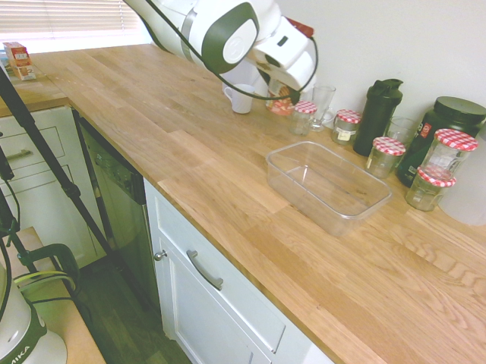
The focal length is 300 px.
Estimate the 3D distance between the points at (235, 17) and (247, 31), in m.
0.029
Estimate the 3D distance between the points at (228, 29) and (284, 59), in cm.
12.3
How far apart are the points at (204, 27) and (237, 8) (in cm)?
5.4
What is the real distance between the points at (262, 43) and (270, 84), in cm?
19.4
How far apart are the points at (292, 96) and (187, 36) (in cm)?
28.9
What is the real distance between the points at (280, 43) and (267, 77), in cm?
17.4
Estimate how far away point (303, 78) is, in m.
0.549
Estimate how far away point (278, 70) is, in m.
0.574
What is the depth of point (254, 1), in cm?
44.5
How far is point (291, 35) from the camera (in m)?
0.511
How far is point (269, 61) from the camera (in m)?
0.531
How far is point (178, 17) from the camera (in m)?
0.450
